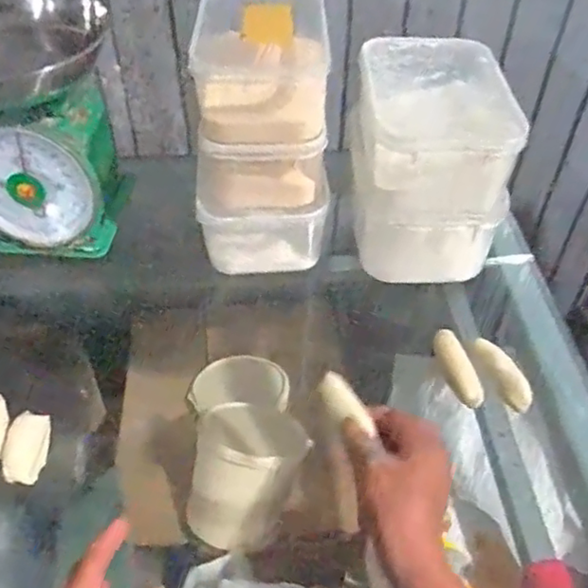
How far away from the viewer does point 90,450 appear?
1.094 metres

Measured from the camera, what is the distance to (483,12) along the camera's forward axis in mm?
967

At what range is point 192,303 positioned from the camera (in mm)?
1218

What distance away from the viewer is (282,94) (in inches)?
22.22

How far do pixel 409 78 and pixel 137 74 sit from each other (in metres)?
0.523

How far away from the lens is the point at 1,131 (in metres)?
0.604

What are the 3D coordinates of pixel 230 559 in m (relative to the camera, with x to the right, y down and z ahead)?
(-0.096, 0.404, 0.939)

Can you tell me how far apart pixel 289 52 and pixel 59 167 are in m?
0.261

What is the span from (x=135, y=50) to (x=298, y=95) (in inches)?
19.94

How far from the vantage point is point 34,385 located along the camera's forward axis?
3.475 ft

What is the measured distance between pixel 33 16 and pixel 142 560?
75.2 cm

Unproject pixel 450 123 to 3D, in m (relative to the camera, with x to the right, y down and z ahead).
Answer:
(0.142, -0.155, 0.559)

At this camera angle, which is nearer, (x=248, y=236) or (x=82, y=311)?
(x=248, y=236)

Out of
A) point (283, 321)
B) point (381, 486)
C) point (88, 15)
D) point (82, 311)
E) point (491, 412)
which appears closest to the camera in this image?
point (381, 486)

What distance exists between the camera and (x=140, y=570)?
0.923 m

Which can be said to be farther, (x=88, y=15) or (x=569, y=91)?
(x=569, y=91)

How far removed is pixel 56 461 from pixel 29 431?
0.608m

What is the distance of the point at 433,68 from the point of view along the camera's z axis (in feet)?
2.069

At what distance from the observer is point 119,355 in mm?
1147

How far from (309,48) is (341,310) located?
722 mm

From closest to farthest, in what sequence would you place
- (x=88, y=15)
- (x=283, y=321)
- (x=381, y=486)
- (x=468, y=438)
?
1. (x=381, y=486)
2. (x=88, y=15)
3. (x=468, y=438)
4. (x=283, y=321)

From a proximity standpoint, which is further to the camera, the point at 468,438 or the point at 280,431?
the point at 280,431

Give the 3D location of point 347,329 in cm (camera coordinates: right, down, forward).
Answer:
(10.8, 7.1, 123.5)
